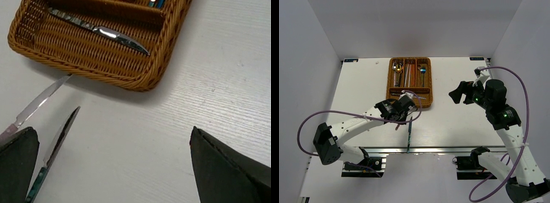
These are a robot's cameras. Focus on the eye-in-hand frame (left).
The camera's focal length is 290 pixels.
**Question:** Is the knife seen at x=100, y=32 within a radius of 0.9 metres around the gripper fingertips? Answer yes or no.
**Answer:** yes

